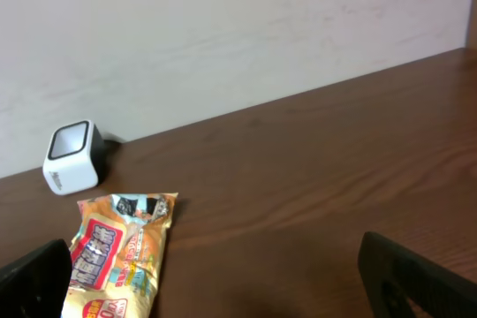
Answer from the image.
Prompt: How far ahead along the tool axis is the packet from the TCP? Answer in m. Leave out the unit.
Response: 0.171

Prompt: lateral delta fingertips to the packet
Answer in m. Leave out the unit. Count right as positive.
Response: -0.099

